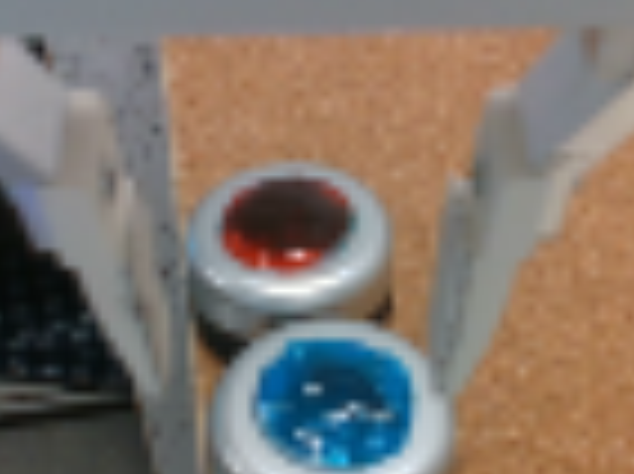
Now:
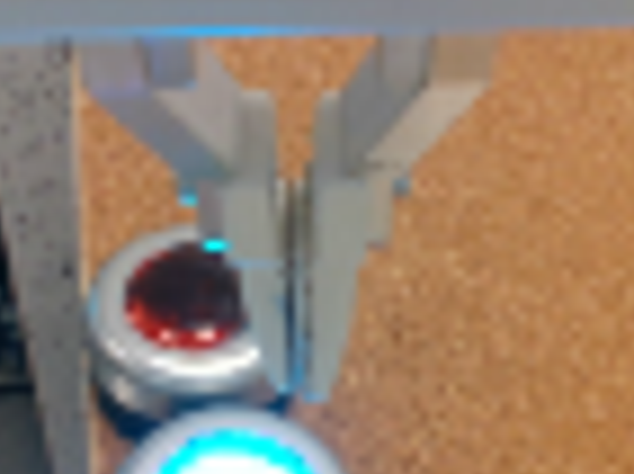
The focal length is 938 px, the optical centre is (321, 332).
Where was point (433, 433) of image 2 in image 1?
[527, 352]
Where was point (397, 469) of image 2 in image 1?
[492, 383]
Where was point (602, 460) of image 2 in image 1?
out of view
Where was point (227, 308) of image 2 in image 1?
[317, 231]
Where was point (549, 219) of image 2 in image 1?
[633, 147]
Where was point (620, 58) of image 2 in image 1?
out of view
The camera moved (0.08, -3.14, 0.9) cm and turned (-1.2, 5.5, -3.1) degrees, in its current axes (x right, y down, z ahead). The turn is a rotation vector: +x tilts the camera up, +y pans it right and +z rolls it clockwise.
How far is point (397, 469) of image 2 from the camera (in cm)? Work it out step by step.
Same point in image 1: (492, 383)
Lens distortion: small
Corrected for the turn = (492, 383) rotated by (1.2, -5.5, 3.1) degrees = (398, 369)
Parallax in y = 369 - 469 = -100 px
Pixels from centre = 369 - 332 = 37 px
Depth = (focal length × move down - pixels from centre × move ahead) / parallax = (938 × (-3.14) - 37 × 0.9) / (-100) = (-2945.32 - 33.3) / (-100) = -2978.62 / (-100) = 29.8 cm
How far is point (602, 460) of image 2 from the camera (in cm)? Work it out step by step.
Same point in image 1: out of view, so can't triangulate
Estimated depth ≈ 31.0 cm
